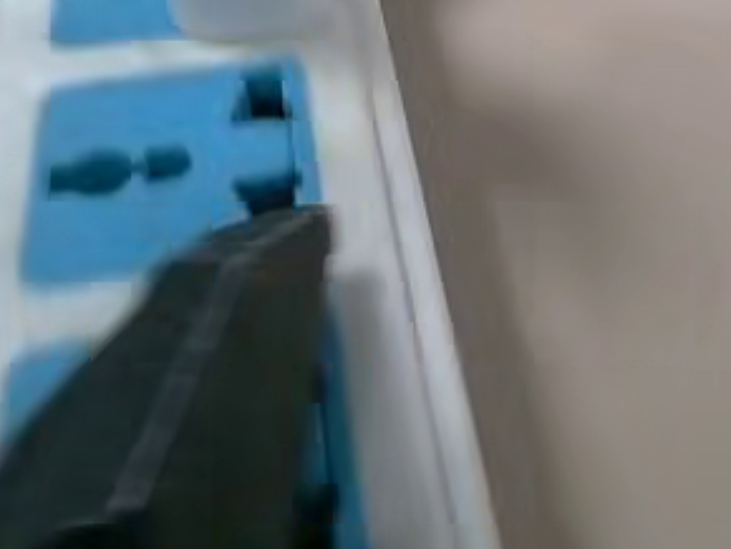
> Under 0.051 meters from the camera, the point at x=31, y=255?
No.
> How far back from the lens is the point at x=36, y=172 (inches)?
4.9 inches.
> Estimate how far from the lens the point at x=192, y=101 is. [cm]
12.9 centimeters.
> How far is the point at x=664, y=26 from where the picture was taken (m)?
0.188 meters.
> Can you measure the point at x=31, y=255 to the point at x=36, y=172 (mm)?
12 millimeters.
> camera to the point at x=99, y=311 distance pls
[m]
0.112 meters.
